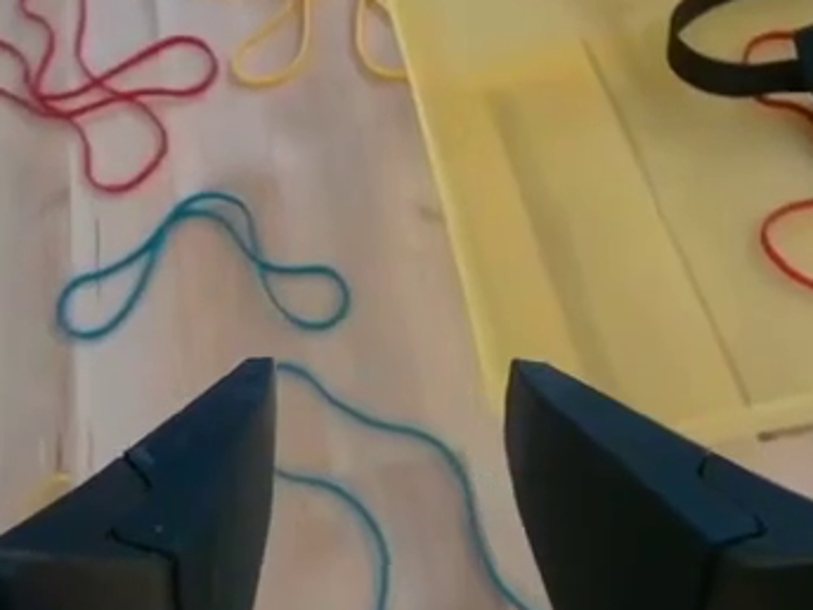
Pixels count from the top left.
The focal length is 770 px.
Question: How far is the translucent yellow bin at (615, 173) from my fingertips? I need it in millimeters. A rough figure will do. Format: JSON
Answer: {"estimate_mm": 201}

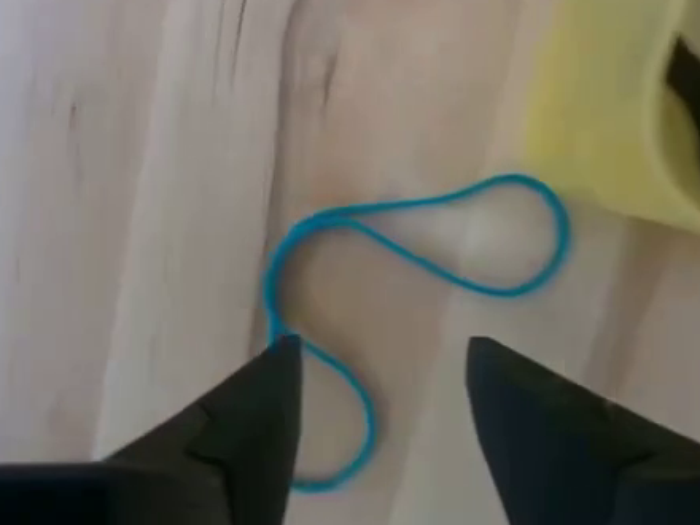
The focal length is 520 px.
Question: How far is the translucent yellow bin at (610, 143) from my fingertips? I need it in millimeters. A rough figure will do. Format: JSON
Answer: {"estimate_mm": 85}

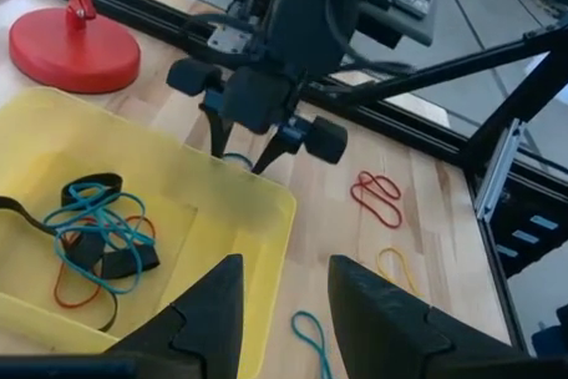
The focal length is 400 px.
Question: How far is the translucent yellow bin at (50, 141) from my fingertips? I need it in millimeters. A rough figure will do. Format: JSON
Answer: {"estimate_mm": 347}

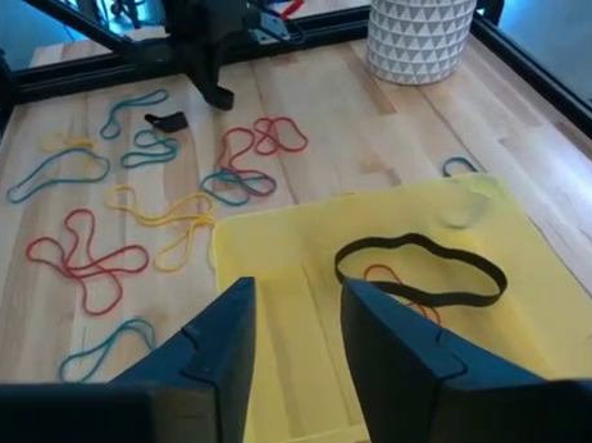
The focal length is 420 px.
Question: How far is the translucent yellow bin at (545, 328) from my fingertips? I need it in millimeters. A rough figure will do. Format: JSON
Answer: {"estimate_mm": 306}

